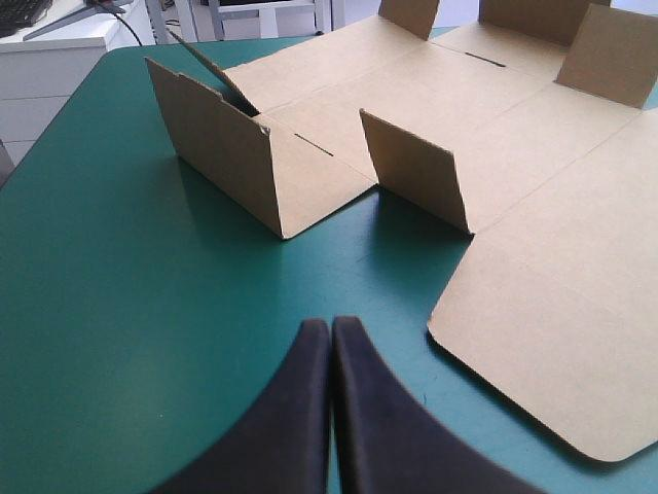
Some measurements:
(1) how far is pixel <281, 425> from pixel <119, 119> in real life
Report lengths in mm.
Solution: 518 mm.
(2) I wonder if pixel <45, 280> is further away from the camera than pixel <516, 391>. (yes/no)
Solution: Yes.
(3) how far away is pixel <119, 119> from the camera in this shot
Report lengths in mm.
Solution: 530 mm.
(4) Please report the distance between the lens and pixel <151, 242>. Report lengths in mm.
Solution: 384 mm.
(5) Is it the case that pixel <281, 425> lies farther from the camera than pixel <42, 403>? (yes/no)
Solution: No.
